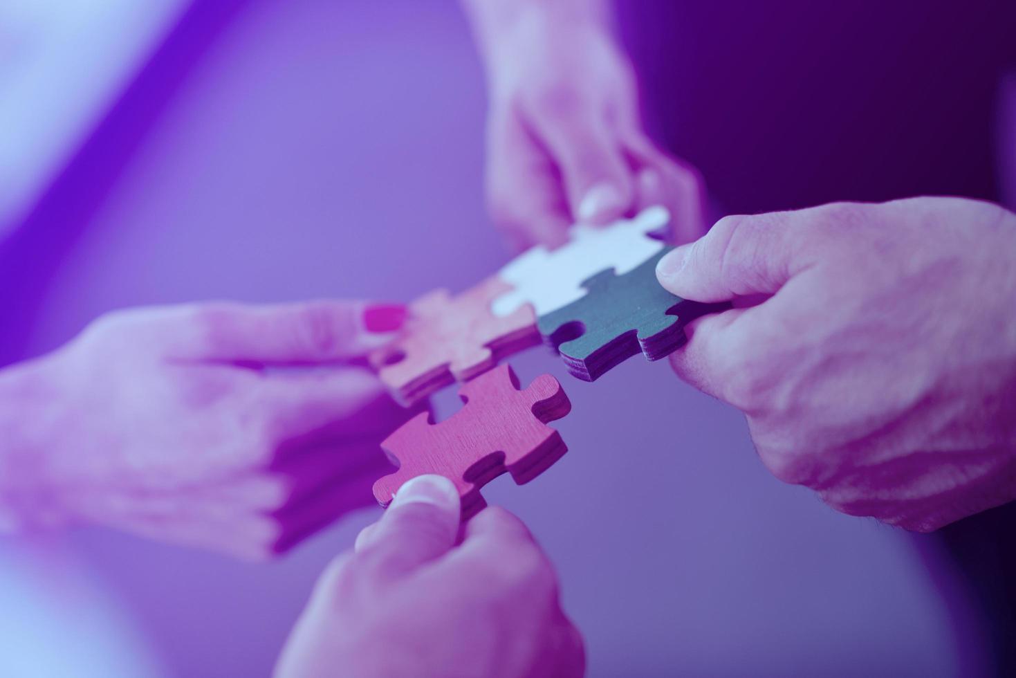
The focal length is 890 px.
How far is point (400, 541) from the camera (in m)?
0.181
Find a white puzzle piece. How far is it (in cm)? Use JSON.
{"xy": [578, 261], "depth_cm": 26.8}
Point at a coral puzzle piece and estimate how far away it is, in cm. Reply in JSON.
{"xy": [482, 438], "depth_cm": 20.9}
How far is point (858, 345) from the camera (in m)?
0.193
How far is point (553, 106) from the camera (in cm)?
32.1
